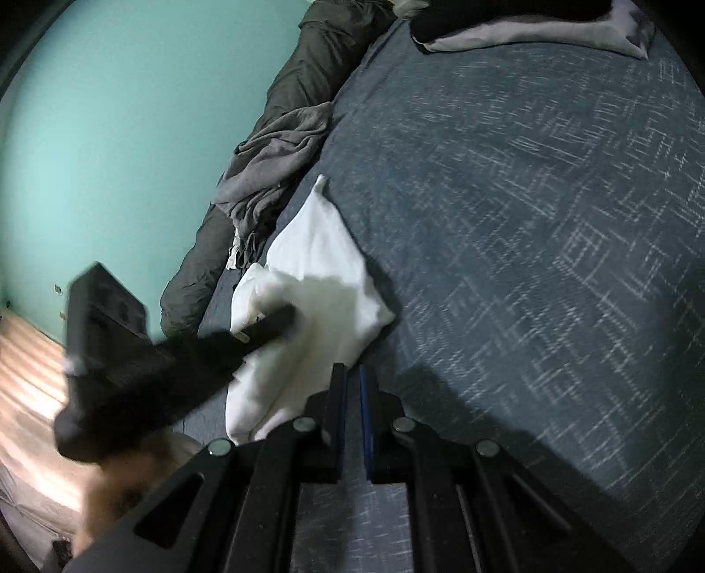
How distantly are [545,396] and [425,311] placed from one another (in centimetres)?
7.3

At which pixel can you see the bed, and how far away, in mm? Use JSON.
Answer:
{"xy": [529, 265], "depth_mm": 90}

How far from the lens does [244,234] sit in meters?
0.56

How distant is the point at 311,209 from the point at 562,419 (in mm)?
306

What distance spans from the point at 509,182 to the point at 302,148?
1.542 feet

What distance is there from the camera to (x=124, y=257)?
908 millimetres

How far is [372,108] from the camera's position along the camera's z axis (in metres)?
0.33

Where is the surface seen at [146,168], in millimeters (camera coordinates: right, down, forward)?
(-792, -511, 722)

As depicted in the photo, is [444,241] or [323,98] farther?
[323,98]

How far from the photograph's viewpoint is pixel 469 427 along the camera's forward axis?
0.09 metres

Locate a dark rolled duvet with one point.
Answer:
(326, 53)

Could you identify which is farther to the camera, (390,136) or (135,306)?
(390,136)

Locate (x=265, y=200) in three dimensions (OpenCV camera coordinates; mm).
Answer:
(-182, -212, 520)

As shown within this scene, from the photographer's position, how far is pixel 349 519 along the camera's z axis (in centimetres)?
11.5

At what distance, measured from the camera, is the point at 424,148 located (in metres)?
0.18

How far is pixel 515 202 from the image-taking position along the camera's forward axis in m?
0.10

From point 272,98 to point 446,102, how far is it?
30.86 inches

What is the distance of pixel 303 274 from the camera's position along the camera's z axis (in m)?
0.26

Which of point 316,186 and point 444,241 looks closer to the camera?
point 444,241
